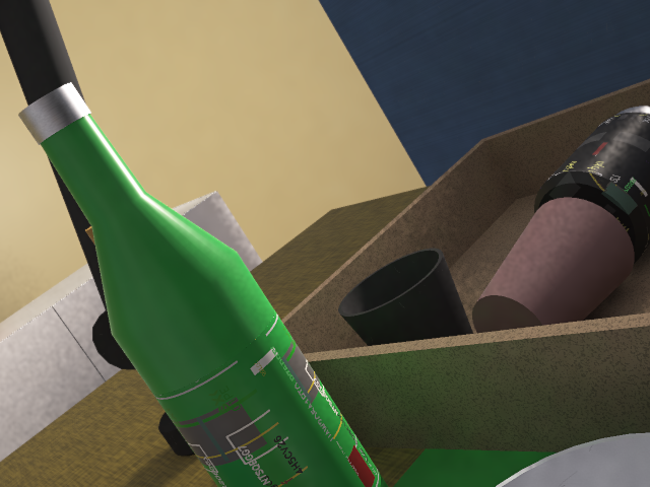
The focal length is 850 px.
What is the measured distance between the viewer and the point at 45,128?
1.316 feet

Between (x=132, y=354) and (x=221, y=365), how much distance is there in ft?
0.15

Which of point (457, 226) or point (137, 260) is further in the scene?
point (457, 226)

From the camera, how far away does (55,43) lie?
67.8 centimetres

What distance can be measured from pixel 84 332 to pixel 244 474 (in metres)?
1.25

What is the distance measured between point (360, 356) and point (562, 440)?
0.448ft

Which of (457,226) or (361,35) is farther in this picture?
(361,35)

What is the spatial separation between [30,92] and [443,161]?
0.90 metres

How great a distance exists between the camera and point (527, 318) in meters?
0.52

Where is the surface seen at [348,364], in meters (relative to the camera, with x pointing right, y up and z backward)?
(0.016, -0.079, -0.552)

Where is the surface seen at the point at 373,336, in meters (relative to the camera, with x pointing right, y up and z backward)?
(0.033, -0.064, -0.589)

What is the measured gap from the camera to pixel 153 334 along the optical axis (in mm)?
403

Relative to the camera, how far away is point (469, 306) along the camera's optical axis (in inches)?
28.03

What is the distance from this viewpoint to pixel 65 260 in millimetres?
2648

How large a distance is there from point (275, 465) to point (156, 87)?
2.61 meters

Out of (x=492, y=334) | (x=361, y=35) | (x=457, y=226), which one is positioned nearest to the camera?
(x=492, y=334)

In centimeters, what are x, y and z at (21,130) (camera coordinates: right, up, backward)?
(-94.1, 35.1, -262.3)

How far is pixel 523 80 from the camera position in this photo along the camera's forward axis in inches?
48.48

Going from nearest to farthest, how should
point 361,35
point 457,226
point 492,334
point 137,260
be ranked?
1. point 137,260
2. point 492,334
3. point 457,226
4. point 361,35

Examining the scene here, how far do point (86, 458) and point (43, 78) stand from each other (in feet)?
1.49

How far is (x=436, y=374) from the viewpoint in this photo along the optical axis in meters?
0.50

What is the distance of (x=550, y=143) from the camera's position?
83.9cm

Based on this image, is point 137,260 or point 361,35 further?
point 361,35
